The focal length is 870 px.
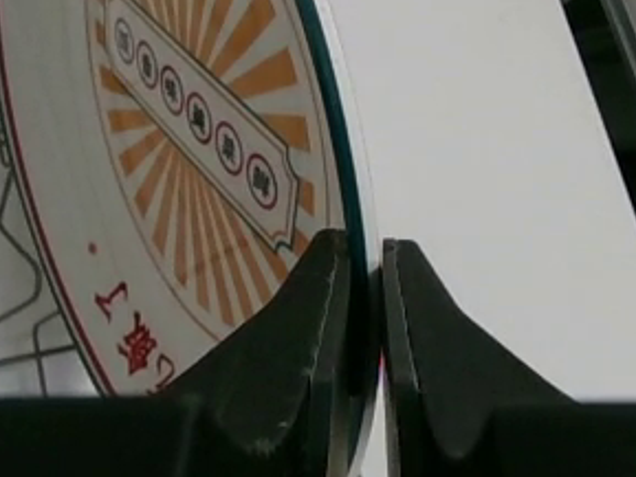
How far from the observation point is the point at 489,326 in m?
0.607

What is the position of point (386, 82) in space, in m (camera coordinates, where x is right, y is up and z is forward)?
(0.051, 0.116, 0.632)

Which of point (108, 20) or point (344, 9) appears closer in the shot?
point (108, 20)

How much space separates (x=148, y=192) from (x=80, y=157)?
0.128ft

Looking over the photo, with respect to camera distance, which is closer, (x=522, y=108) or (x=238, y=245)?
(x=238, y=245)

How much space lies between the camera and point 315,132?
0.561 feet

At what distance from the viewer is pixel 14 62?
282 millimetres

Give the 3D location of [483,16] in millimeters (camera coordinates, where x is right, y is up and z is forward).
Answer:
(141, 189, 715)

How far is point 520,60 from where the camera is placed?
720mm

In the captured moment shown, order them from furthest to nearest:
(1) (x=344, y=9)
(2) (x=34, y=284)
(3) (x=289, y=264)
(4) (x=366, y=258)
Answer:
(1) (x=344, y=9) → (2) (x=34, y=284) → (3) (x=289, y=264) → (4) (x=366, y=258)

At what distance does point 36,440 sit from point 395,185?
573mm

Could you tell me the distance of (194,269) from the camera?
0.757 feet

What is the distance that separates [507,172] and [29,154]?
1.462 ft

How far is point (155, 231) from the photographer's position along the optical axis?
243 mm

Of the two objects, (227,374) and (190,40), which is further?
(190,40)

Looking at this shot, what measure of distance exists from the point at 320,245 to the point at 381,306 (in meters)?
0.017

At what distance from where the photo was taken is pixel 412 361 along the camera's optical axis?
94 mm

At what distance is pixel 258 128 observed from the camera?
7.45 inches

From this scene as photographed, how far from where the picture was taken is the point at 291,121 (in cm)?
17.8

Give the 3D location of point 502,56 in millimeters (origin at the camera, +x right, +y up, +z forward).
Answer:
(156, 154, 712)

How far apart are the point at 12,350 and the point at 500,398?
39.6cm

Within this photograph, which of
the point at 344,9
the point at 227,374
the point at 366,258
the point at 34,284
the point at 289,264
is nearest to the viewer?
the point at 227,374

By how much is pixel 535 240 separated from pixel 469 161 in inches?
3.13
